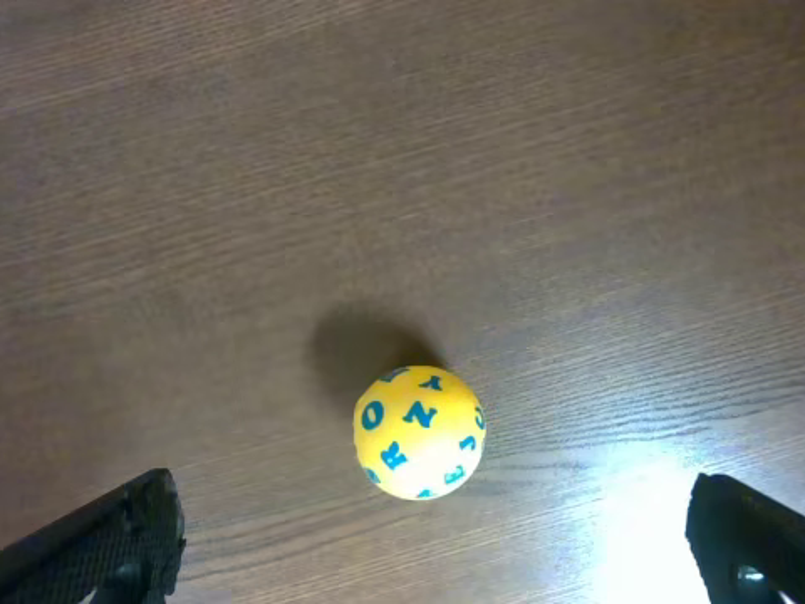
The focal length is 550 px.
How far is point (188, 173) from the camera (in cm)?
28.5
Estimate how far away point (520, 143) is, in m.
0.295
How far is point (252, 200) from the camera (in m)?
0.289
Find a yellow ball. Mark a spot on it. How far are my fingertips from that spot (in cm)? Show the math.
Where the fingertips would meet: at (440, 500), depth ≈ 9.5 cm
Yellow ball: at (418, 413), depth ≈ 24.8 cm
Forward = object depth − fingertip depth = 24.8 − 9.5 = 15.3 cm
Right of the fingertips ≈ -1.0 cm
Down from the fingertips ≈ 1.7 cm
Distance = √(forward² + right² + down²) = √(15.3² + (-1.0)² + 1.7²) = 15.4 cm
